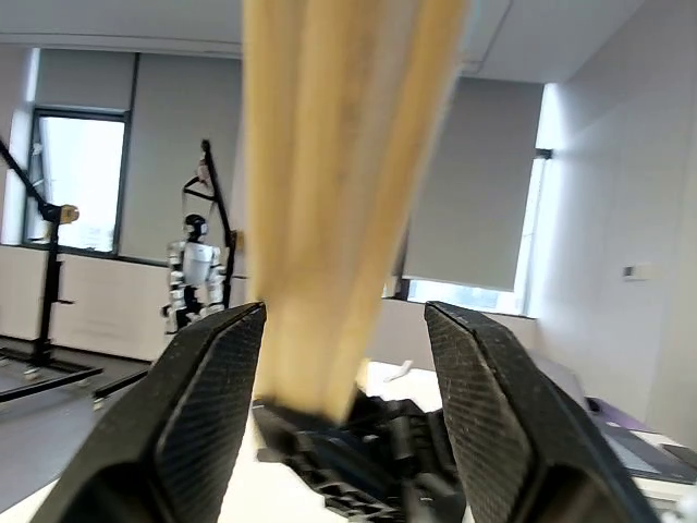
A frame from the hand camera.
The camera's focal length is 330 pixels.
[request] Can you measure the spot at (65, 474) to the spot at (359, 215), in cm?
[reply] 8.6 cm
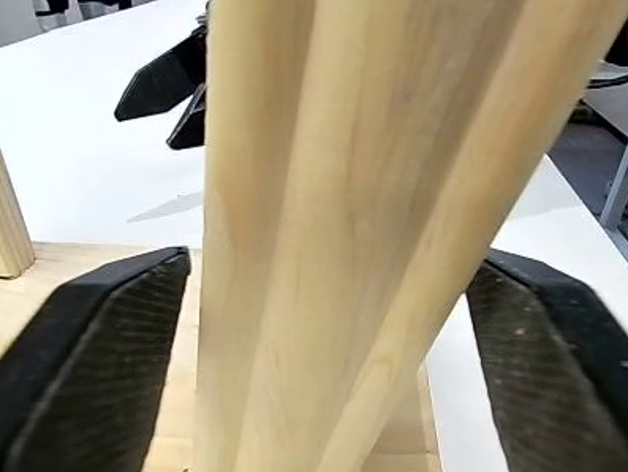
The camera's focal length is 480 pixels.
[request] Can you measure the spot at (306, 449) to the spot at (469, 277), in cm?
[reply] 6.5 cm
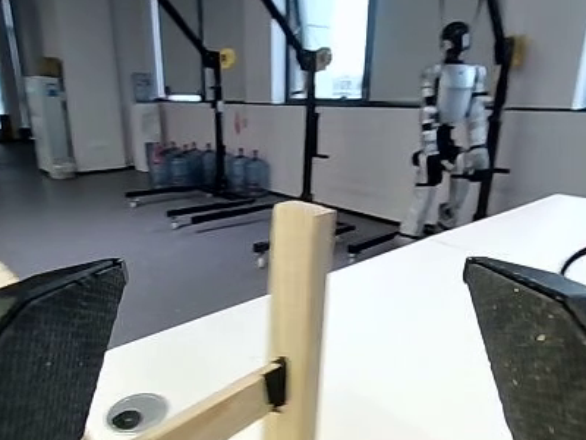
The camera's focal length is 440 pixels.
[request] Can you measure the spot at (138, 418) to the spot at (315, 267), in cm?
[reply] 30.3 cm
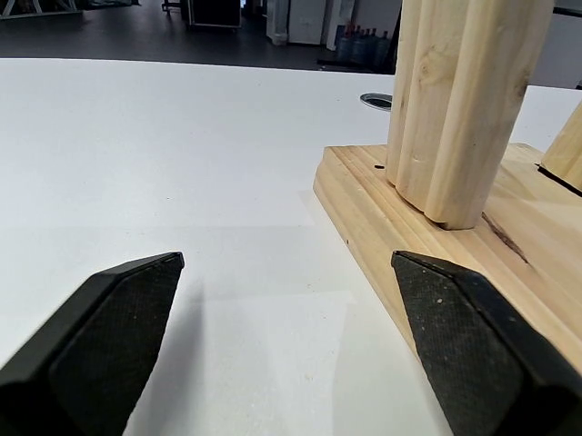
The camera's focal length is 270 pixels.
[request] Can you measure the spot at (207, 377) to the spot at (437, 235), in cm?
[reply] 10.6 cm
